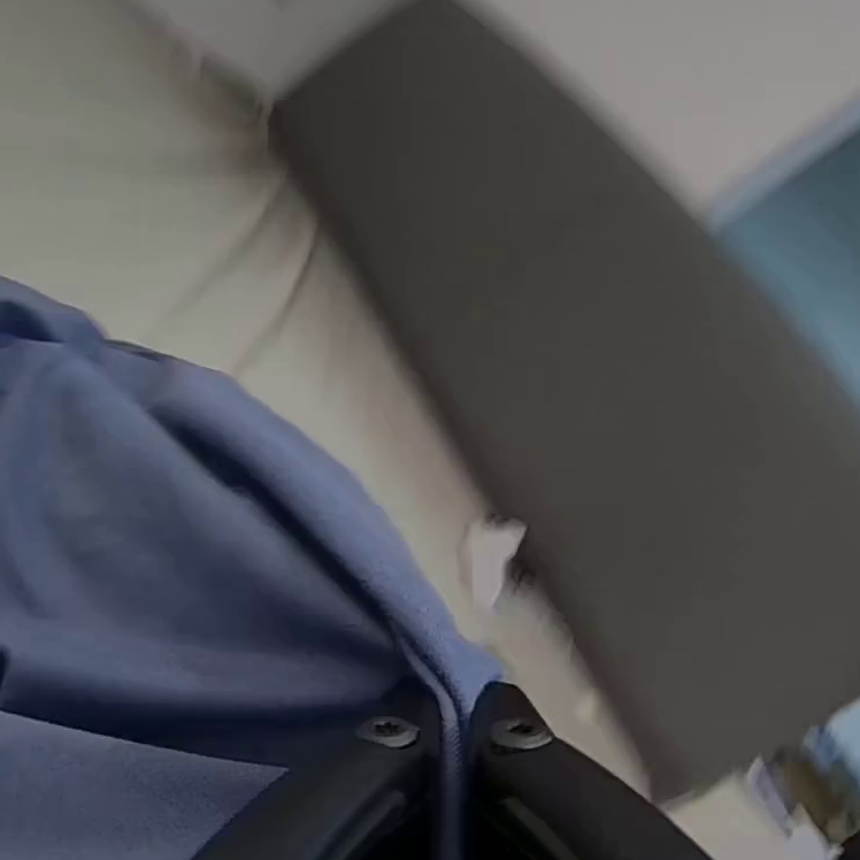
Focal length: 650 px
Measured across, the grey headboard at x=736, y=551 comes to 44.4 cm.
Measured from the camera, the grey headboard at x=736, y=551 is 71.6 cm away.
